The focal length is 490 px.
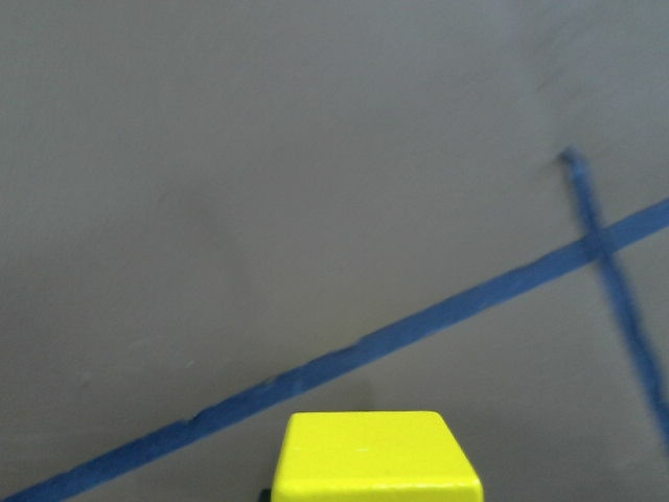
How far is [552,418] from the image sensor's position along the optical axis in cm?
18.3

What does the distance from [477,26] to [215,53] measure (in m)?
0.097

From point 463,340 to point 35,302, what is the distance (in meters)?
0.157

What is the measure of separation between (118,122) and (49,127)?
0.081ft

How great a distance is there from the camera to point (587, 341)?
0.183m

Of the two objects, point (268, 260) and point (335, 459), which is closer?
point (335, 459)

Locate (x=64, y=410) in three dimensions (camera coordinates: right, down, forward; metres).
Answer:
(-0.098, 0.057, 0.176)

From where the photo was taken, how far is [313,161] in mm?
179

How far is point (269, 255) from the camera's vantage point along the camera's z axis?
0.179 m

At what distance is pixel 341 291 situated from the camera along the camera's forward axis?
0.589ft

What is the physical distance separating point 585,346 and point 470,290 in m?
0.049

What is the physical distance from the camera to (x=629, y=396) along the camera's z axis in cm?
18.4

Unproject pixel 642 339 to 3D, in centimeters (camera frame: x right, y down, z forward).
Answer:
(11.7, 3.2, 18.4)

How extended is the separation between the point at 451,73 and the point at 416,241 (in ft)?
0.208

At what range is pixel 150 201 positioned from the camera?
177mm

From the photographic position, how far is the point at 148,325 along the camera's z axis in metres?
0.177

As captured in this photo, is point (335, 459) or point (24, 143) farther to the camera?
point (24, 143)

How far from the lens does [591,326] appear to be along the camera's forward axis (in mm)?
183

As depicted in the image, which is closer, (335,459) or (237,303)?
(335,459)

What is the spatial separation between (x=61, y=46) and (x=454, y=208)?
15.5cm

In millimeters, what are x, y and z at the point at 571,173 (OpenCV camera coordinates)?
(89, -30, 183)
